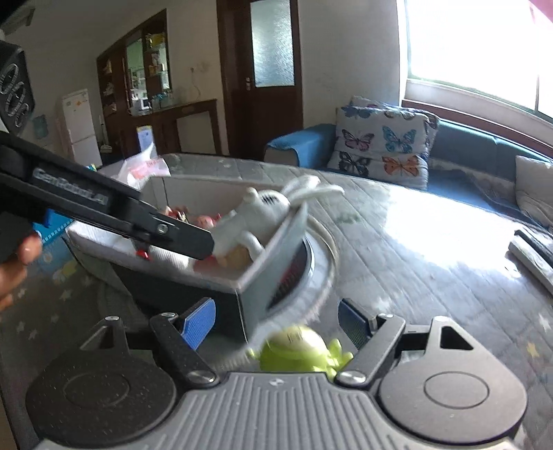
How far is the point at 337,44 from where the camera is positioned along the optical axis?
4.769ft

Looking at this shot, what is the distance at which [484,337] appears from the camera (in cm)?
18.1

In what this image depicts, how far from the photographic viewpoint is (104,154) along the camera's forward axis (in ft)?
11.676

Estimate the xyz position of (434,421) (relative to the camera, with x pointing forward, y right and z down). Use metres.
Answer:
(0.035, 0.032, 0.037)

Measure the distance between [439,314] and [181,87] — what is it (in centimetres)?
305.0

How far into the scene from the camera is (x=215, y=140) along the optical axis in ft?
8.198

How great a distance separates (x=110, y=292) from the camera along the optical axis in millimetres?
268

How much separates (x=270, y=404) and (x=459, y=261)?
33.7 centimetres

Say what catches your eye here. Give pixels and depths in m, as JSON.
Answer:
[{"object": "green toy", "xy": [294, 350], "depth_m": 0.151}]

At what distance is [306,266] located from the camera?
298 mm

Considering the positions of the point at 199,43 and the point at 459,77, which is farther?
the point at 199,43

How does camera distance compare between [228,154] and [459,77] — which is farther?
[228,154]

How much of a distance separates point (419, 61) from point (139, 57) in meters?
3.756

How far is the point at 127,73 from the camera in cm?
300.5

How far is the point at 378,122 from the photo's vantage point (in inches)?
51.90

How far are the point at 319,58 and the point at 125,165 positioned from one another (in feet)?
5.879

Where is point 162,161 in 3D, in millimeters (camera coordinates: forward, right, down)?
(527, -257, -181)

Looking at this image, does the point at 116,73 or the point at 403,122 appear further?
the point at 116,73
